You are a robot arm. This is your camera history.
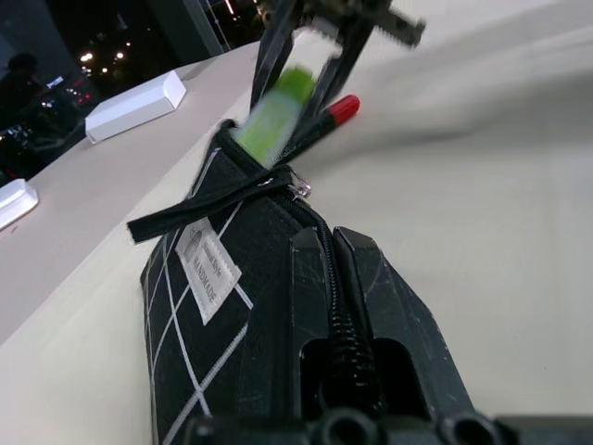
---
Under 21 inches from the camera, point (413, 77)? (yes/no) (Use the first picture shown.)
Yes.

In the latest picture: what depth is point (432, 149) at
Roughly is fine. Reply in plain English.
I'd estimate 9 inches.

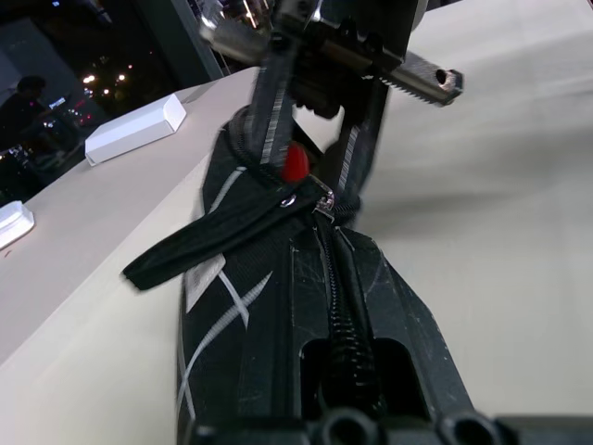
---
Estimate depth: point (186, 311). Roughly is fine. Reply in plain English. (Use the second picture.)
That's 4 inches.

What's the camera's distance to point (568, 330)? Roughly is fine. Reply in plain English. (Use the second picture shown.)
The camera is 5 inches from point (568, 330).

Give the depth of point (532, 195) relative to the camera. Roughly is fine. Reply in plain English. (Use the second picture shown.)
I'd estimate 7 inches.

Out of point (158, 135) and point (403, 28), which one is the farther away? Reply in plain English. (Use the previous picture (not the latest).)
The more distant is point (158, 135).

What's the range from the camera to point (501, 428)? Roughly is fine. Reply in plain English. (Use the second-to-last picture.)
It's roughly 2 inches from the lens.

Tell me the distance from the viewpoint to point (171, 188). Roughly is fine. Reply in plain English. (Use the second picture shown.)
I'd say 16 inches.

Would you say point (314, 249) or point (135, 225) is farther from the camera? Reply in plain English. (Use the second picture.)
Point (135, 225), it's more distant.

